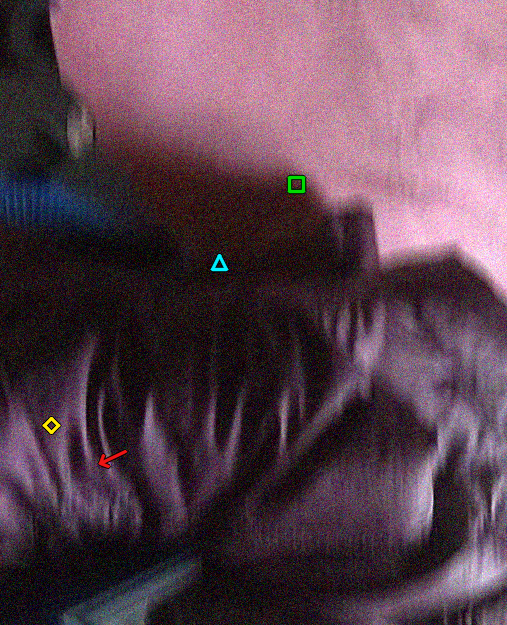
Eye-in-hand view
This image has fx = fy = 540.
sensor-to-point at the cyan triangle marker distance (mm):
200
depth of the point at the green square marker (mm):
230
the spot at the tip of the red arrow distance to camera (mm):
111
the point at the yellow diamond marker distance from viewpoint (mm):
105
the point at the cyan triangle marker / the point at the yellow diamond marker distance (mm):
108
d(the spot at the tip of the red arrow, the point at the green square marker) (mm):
156
